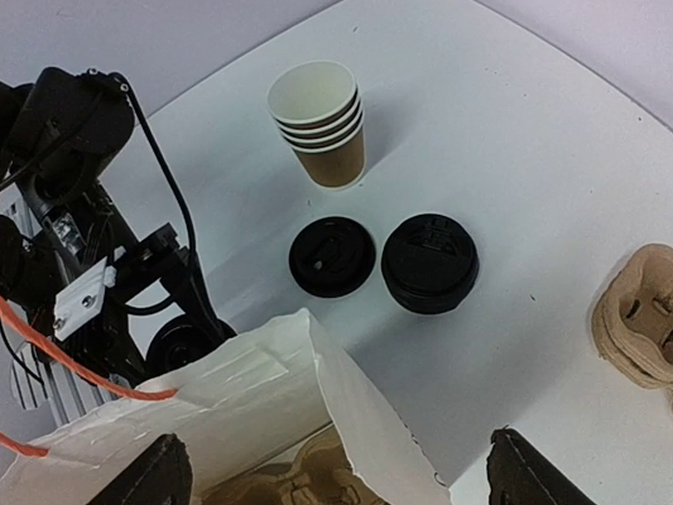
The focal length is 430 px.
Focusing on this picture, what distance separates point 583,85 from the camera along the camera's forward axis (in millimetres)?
493

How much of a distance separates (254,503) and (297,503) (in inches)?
2.15

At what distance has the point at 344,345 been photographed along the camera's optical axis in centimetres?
41.1

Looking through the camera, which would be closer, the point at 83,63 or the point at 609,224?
the point at 609,224

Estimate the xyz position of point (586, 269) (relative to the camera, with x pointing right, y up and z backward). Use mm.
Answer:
(254, -19, -391)

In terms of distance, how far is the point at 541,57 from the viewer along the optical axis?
1.729 ft

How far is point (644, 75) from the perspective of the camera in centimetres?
44.5

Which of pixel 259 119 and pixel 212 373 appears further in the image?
pixel 259 119

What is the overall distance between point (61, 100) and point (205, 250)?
30.0cm

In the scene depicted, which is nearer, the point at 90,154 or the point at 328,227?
the point at 90,154

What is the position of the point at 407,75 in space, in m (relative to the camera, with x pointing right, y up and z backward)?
(0.096, 0.241, -0.552)

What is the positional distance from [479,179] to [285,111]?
22.5 centimetres

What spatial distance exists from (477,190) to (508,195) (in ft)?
0.112

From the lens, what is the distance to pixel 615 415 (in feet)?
1.065

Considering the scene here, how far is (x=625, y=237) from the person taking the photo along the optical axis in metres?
0.395

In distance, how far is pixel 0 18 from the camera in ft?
1.229

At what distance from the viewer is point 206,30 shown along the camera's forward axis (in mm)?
578

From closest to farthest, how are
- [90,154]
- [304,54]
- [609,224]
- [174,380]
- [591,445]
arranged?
1. [174,380]
2. [90,154]
3. [591,445]
4. [609,224]
5. [304,54]

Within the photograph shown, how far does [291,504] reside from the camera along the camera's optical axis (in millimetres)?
302

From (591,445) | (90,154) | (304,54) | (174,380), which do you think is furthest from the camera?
(304,54)

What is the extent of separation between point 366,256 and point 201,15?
17.20 inches

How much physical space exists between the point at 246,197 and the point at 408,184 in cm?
19.1

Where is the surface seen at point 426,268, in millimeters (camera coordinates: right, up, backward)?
(80, -14, -384)
